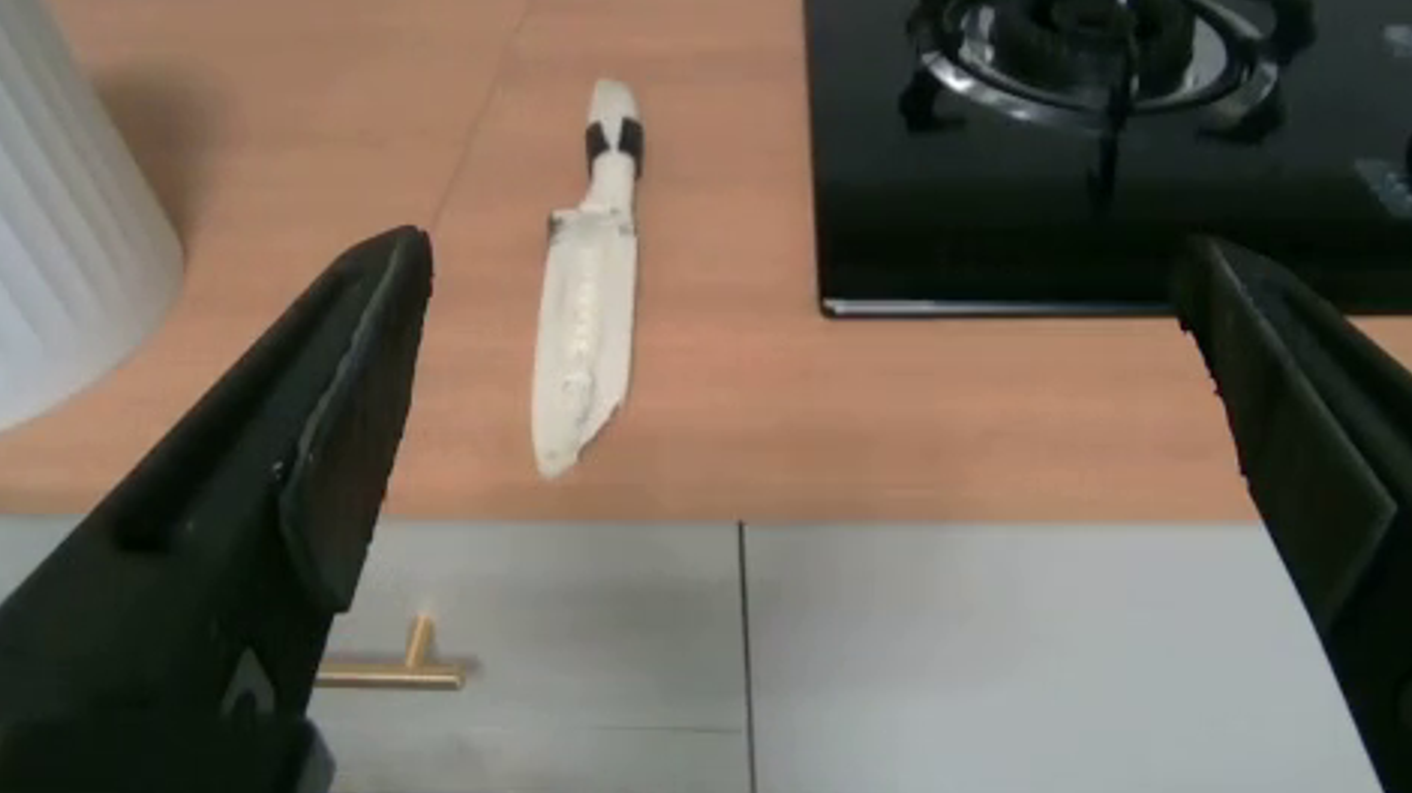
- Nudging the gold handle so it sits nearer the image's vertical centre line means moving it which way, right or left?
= right
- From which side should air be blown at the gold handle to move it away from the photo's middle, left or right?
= right
